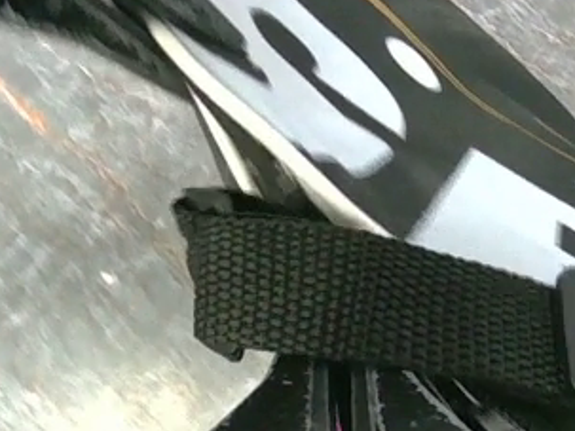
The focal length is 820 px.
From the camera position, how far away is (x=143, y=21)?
0.15 metres

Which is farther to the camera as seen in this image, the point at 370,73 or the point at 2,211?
the point at 2,211

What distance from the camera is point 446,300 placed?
11.3 centimetres

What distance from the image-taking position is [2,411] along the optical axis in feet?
1.16

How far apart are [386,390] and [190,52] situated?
0.262ft

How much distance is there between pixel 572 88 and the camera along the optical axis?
1.166ft

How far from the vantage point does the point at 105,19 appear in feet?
0.48

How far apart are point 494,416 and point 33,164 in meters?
0.31

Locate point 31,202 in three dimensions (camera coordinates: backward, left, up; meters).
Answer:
(-0.382, 0.115, 0.006)

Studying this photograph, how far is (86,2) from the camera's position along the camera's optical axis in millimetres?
140

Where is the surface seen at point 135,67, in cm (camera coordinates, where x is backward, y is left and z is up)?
(-15.8, 2.8, 2.8)

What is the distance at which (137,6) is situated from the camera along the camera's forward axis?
0.15 meters

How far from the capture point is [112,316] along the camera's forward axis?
358 millimetres

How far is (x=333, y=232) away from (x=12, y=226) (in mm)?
293

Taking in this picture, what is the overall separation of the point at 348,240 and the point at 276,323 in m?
0.01

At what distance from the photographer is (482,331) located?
11.2 cm

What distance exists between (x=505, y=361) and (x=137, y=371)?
259 mm

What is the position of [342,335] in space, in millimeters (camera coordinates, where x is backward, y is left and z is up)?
(-112, -8, -16)

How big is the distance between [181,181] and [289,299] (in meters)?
0.26

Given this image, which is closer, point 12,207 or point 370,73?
point 370,73
